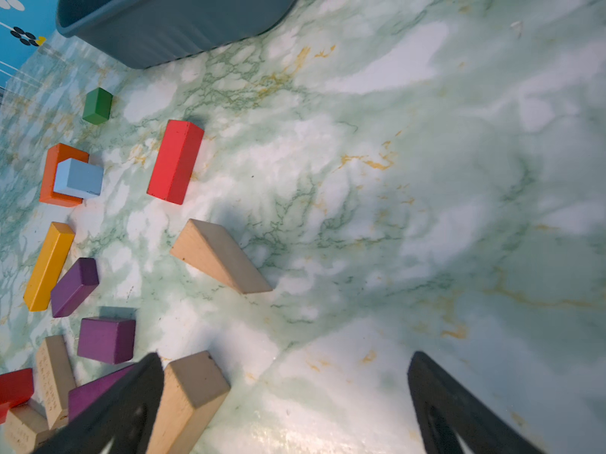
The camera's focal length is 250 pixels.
Measure how far the purple bar at pixel (x=83, y=394) sits above or below the gripper's centerline in the wrist view. Use inches.
=> down: 4.2 inches
Going 8 inches along the direction the fingers point: short of the tan block at pixel (x=53, y=361) still? True or false?
=> false
From the fingertips, how far forward (along the gripper axis) is the purple brick at pixel (x=76, y=286) in inches?
=> 4.8 inches
hmm, the tan block at pixel (x=53, y=361)... left of my hand or right?
=> left
